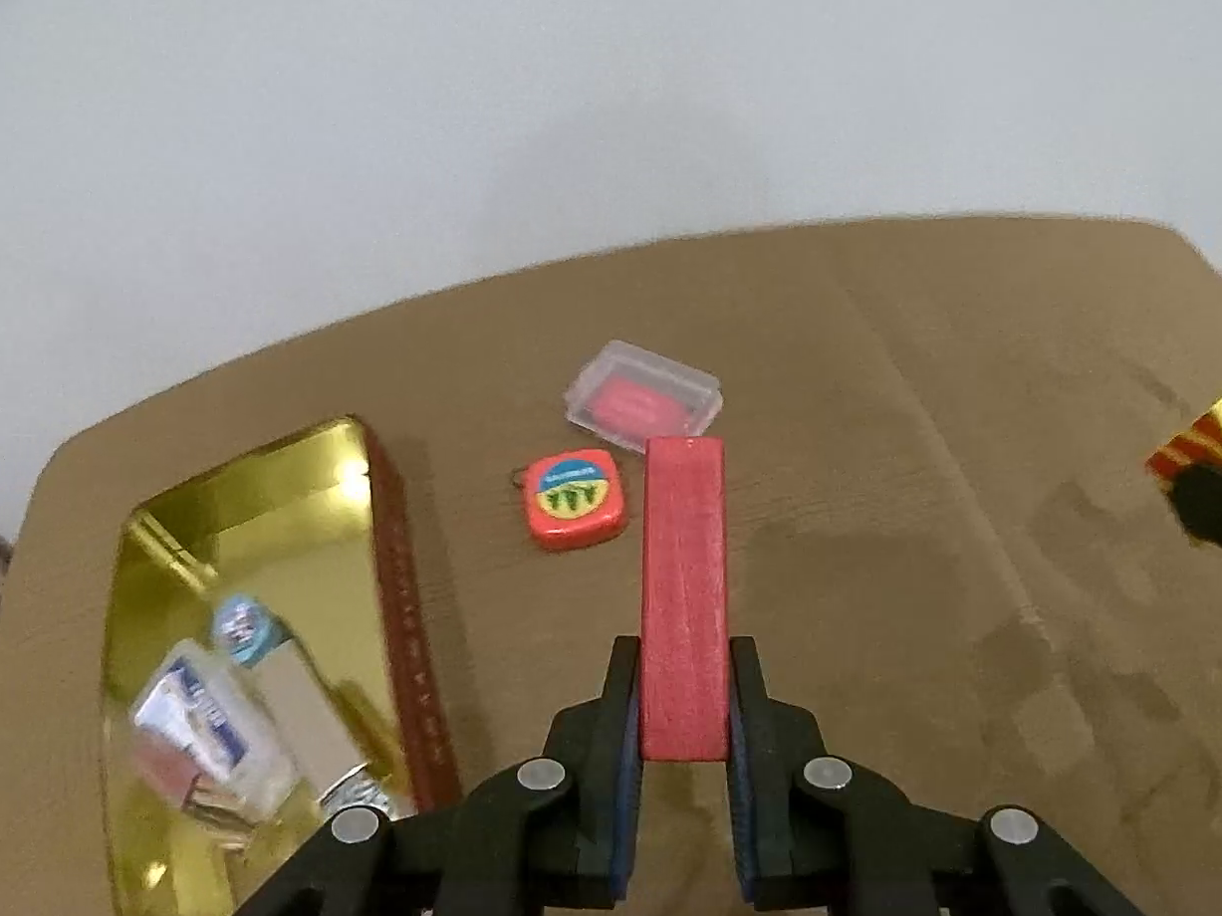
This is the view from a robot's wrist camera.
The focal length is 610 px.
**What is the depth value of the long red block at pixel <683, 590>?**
0.110 m

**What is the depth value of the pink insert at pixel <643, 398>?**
0.319 m

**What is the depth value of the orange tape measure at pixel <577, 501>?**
0.283 m

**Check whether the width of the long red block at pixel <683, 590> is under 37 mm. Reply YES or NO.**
YES

